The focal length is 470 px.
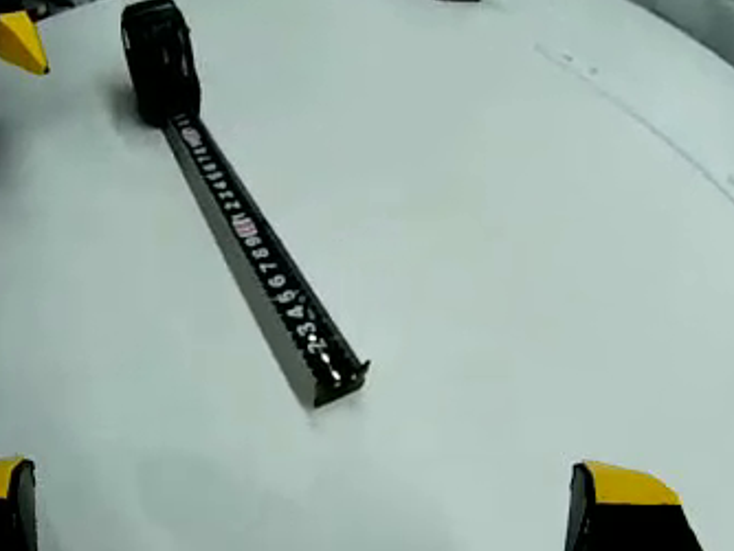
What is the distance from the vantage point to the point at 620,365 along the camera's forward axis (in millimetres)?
221

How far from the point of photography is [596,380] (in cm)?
21.5

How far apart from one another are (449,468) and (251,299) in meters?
0.122

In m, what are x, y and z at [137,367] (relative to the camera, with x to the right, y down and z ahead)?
(-0.104, 0.044, 0.192)

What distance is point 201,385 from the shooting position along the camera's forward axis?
193 mm

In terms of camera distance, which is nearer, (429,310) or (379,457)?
(379,457)

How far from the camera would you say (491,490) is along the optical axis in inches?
7.04

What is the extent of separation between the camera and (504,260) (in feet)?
0.836

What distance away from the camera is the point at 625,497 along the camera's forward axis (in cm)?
9.0

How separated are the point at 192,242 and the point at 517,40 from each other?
0.416 m

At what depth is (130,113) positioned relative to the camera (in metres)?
0.314

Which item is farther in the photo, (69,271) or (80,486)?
(69,271)

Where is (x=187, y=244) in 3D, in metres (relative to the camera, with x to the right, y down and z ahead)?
(-0.097, -0.016, 0.239)

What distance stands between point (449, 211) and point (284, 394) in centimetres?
14.5

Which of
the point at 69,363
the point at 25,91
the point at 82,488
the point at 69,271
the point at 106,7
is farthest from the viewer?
the point at 106,7

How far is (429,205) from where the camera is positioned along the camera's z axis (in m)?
0.275

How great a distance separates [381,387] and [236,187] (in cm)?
14.3

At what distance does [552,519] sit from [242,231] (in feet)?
0.688

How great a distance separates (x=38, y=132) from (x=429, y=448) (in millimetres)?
363

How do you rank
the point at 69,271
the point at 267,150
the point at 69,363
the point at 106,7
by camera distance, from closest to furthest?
the point at 69,363, the point at 69,271, the point at 267,150, the point at 106,7

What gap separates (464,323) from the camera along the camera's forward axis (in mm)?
228

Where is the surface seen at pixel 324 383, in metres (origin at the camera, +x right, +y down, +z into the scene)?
(-0.017, 0.045, 0.192)

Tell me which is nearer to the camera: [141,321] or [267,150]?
[141,321]
